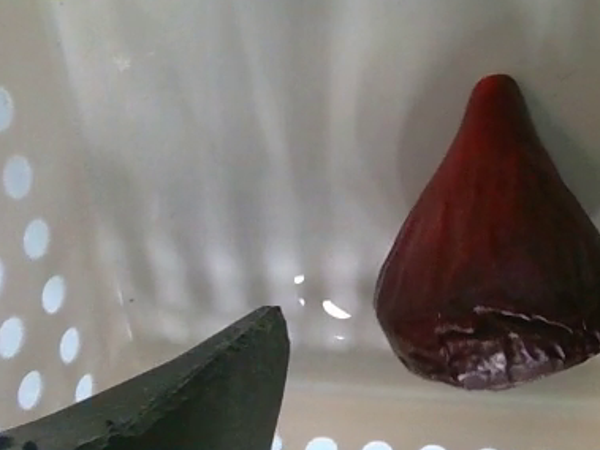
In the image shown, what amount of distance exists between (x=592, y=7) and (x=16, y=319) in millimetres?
136

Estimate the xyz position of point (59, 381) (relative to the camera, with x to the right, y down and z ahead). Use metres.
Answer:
(-0.055, 0.037, 0.175)

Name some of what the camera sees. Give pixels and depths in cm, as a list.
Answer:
- small brown ball (494, 260): 12.1 cm

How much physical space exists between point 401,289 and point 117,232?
0.274ft

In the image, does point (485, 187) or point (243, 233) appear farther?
point (243, 233)

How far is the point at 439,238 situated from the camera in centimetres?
12.8

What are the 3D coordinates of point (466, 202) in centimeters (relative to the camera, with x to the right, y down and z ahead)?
(3.2, -0.4, 12.7)

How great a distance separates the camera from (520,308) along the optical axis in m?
0.119

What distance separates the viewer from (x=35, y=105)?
0.158 m

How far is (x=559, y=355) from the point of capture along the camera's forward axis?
0.122m

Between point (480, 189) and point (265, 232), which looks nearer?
point (480, 189)

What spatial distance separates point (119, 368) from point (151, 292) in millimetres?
23

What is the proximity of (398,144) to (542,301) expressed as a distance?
0.053m

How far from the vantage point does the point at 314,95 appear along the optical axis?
0.506ft

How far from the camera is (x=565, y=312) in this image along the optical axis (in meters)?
0.119

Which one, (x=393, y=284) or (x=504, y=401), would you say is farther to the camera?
(x=504, y=401)

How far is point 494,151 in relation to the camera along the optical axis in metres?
0.129

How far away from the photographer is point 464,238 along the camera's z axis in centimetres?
12.4
